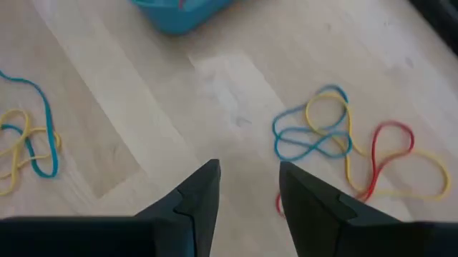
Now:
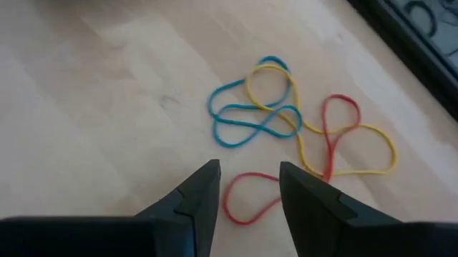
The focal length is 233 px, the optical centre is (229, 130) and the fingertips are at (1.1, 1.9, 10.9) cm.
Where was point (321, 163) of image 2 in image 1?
[365, 181]
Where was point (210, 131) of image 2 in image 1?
[271, 147]
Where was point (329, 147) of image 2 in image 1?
[374, 169]
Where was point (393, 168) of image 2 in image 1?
[443, 196]
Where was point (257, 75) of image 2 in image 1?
[316, 102]
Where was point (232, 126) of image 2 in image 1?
[290, 144]
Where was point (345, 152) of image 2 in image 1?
[391, 175]
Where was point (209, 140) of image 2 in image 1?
[270, 155]
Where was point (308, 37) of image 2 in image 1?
[373, 64]
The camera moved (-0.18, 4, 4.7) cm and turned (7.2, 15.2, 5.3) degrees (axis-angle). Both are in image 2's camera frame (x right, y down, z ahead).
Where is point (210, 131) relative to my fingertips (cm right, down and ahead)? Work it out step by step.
Match in image 1: (271, 147)
Lens distortion: small
Corrected for the turn = (271, 147) rotated by (-7.2, -15.2, -5.3) degrees = (212, 175)
Disparity in y = 175 - 131 = 44 px
Pixels from centre = 175 - 130 = 45 px
Depth = (focal length * move down - pixels from centre * move ahead) / disparity = (233 * 4 - 45 * 4.7) / 44 = (932 - 211.5) / 44 = 720.5 / 44 = 16.4 cm
Right of the camera = (x - centre x) * depth / focal length = (210 - 229) * 16.4 / 233 = -1.3 cm
Down from the camera = (y - centre y) * depth / focal length = (131 - 130) * 16.4 / 233 = 0.1 cm
Offset = (right, down, depth) - fingertips = (-1.3, 0.1, 16.4) - (1.1, 1.9, 10.9) = (-2.4, -1.8, 5.5) cm
Between the fingers? no
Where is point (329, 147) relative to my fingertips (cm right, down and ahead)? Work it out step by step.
Match in image 1: (374, 169)
Lens distortion: small
Corrected for the turn = (374, 169) rotated by (-7.2, -15.2, -5.3) degrees = (305, 184)
Disparity in y = 184 - 147 = 37 px
Pixels from centre = 184 - 130 = 54 px
Depth = (focal length * move down - pixels from centre * move ahead) / disparity = (233 * 4 - 54 * 4.7) / 37 = (932 - 253.8) / 37 = 678.2 / 37 = 18.3 cm
Right of the camera = (x - centre x) * depth / focal length = (329 - 229) * 18.3 / 233 = 7.9 cm
Down from the camera = (y - centre y) * depth / focal length = (147 - 130) * 18.3 / 233 = 1.3 cm
Offset = (right, down, depth) - fingertips = (7.9, 1.3, 18.3) - (1.1, 1.9, 10.9) = (6.8, -0.6, 7.4) cm
Between the fingers? no
